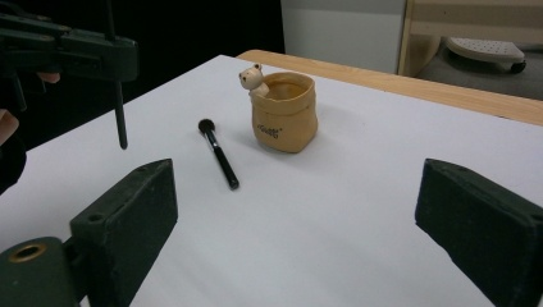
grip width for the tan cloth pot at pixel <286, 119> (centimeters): 8
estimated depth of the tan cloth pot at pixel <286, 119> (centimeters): 32
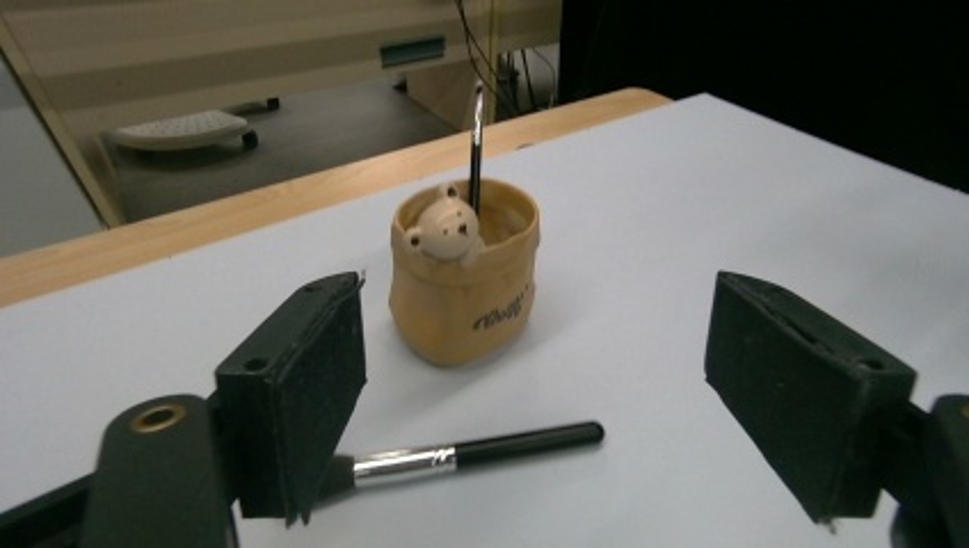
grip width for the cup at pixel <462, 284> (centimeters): 7
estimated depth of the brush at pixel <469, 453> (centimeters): 23
